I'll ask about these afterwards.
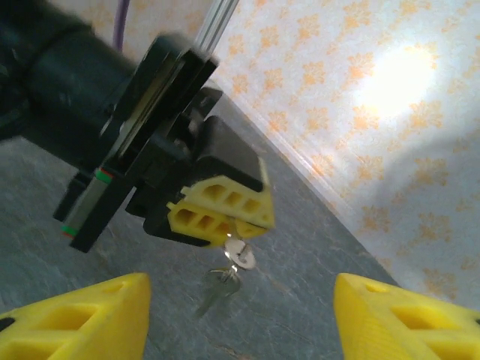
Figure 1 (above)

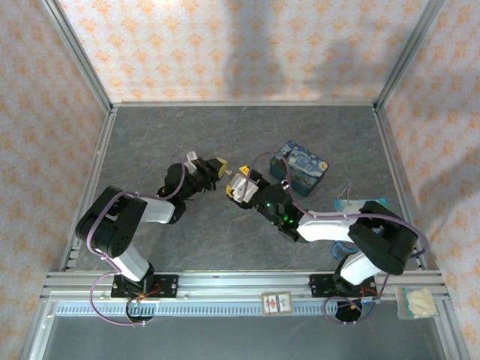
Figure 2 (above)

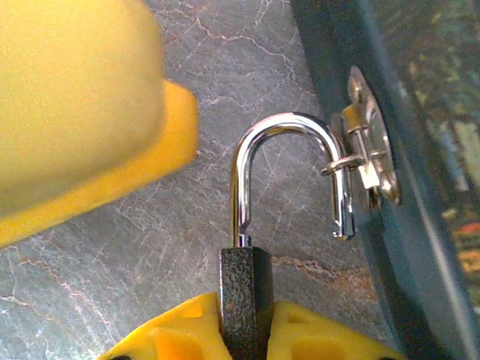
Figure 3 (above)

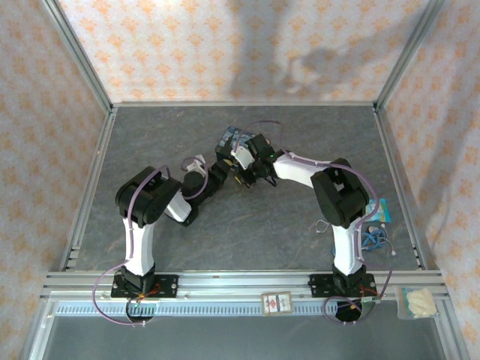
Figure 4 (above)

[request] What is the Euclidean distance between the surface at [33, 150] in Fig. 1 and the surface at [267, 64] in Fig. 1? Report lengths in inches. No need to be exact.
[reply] 20 inches or so.
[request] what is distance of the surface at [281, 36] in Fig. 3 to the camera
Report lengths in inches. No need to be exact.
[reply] The surface at [281, 36] in Fig. 3 sits about 5 inches away.
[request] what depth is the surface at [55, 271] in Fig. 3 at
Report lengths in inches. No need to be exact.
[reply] Close to 5 inches.
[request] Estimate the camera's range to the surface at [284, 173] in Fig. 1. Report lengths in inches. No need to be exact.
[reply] Its depth is about 22 inches.
